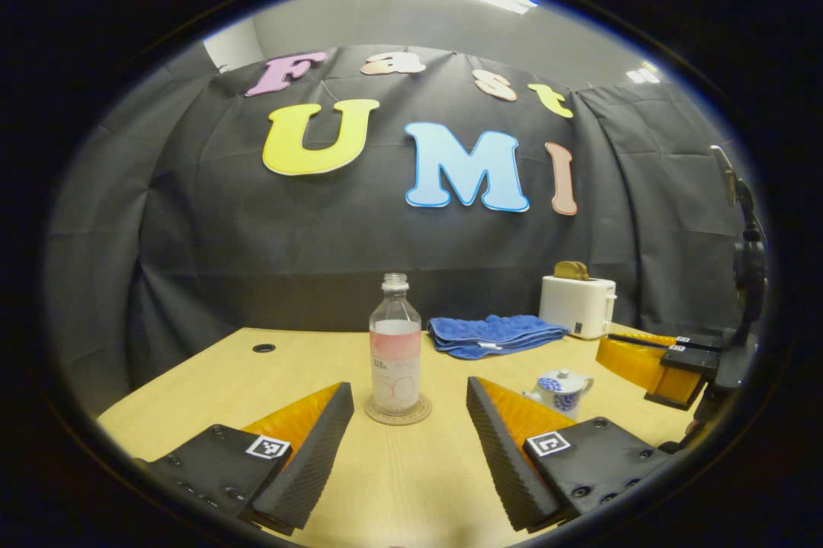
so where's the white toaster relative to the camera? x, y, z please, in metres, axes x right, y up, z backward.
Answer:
(0.470, -0.064, -0.531)
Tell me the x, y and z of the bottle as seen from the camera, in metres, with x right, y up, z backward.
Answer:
(-0.009, -0.053, -0.266)
